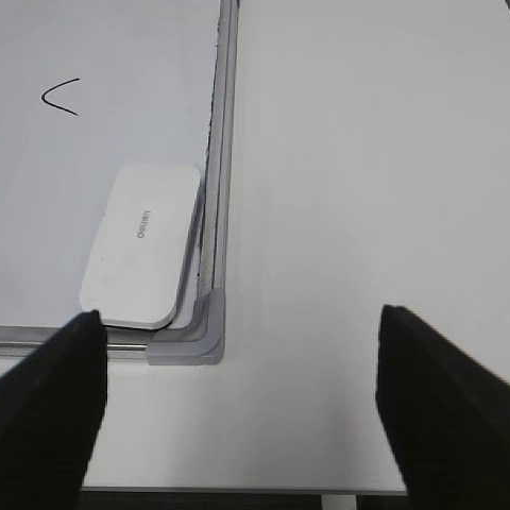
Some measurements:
- Report the distance the blackboard at pixel x=187, y=342 lies ahead of the fingertips along the gripper's heading. In mm, please. Number only.
= 175
- Verify: TCP axis passes within 50 millimetres of the blackboard at pixel x=187, y=342. (Y/N)
= N
